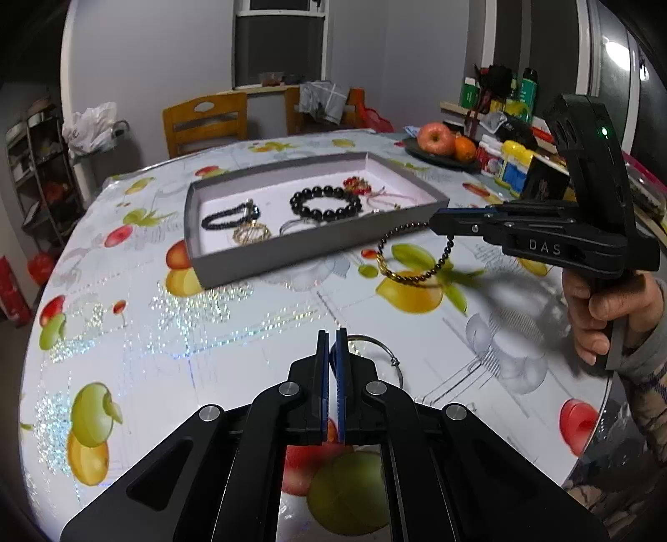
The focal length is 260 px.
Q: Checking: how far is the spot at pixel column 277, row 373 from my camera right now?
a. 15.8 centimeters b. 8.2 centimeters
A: a
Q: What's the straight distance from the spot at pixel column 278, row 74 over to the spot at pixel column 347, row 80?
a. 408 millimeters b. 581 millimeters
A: a
